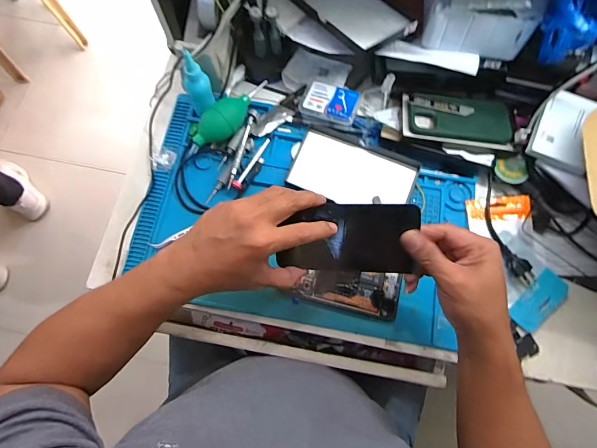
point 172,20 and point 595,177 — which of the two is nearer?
point 595,177

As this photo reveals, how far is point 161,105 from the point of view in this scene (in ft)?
1.803

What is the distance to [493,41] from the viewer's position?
48.5 cm

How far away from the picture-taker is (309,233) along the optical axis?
1.177 ft

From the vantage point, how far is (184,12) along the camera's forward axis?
0.525 metres

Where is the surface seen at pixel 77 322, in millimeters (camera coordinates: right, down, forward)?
(-223, 99, 363)

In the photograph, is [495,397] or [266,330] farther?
[266,330]

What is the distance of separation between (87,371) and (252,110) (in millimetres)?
401

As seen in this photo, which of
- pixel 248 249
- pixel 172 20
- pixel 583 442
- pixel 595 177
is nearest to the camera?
pixel 248 249

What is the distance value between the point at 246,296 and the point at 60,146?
5.427 ft

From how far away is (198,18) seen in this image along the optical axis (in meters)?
0.528

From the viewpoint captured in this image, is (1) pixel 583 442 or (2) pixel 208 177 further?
(1) pixel 583 442

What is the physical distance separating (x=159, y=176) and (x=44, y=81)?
1418 mm

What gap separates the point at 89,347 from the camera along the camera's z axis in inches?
14.66

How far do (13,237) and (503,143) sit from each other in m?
1.564

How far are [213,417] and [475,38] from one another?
55.4cm

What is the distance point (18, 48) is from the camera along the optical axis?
1555 millimetres

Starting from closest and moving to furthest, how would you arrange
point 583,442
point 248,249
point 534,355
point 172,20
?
point 248,249 < point 534,355 < point 172,20 < point 583,442

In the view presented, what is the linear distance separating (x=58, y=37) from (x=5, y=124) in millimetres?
434

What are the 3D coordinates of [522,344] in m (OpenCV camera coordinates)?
(0.298, 0.160, 0.478)

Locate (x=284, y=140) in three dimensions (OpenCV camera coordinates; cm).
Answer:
(-2.1, -12.8, 55.1)

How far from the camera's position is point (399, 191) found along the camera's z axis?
0.523 meters

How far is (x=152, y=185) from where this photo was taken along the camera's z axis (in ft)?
1.751
